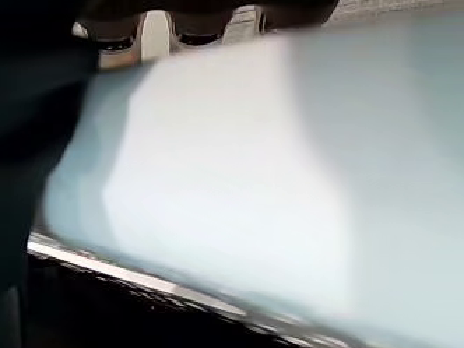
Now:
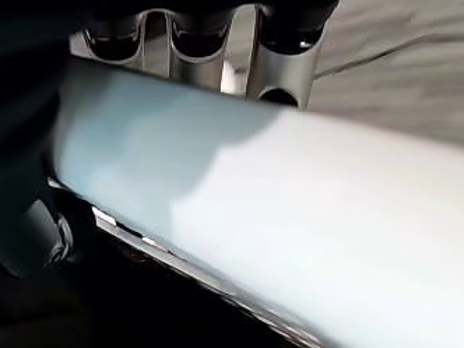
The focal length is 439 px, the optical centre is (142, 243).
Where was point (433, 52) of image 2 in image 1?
out of view
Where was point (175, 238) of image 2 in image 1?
moved
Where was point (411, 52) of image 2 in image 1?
out of view
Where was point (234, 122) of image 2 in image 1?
moved
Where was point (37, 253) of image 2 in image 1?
on the gripper
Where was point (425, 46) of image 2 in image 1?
out of view
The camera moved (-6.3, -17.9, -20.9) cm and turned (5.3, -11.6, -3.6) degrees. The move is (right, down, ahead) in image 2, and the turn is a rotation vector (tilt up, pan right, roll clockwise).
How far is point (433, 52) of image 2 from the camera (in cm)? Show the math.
In image 1: out of view, so can't triangulate
Depth by eye ≈ 93.2 cm
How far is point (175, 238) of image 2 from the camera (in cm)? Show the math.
In image 1: it moved, so can't triangulate
Depth by eye ≈ 7.4 cm
